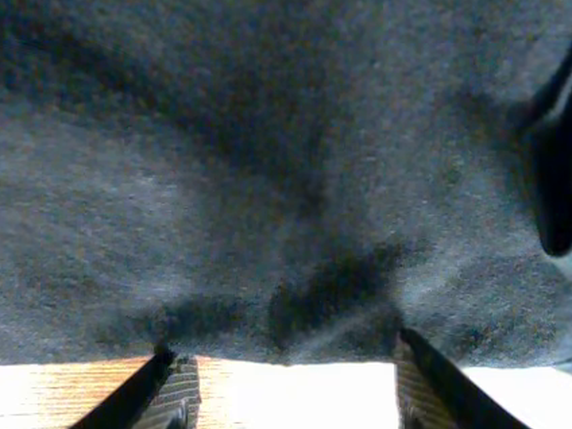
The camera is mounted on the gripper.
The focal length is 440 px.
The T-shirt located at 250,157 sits 4.6 cm from the gripper's fingertips.
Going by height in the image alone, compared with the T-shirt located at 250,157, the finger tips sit lower.
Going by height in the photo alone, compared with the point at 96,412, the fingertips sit higher.
